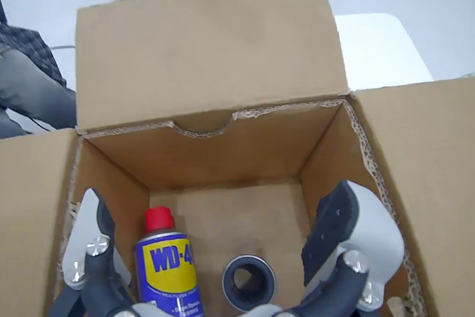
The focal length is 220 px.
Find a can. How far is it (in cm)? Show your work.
Location: (167, 271)
Edges: (136, 272), (192, 261)
Size in the image = sqrt((192 - 136)^2 + (272 - 261)^2) = 57 px
Actual size ≈ 6.0 cm
Distance = focal length * actual size / size in the image = 220 * 6.0 / 57 = 23.2 cm
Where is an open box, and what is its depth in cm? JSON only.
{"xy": [213, 161], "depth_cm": 24.3}
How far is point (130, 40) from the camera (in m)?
0.187
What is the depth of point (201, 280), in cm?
27.1
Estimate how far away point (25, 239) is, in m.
0.153
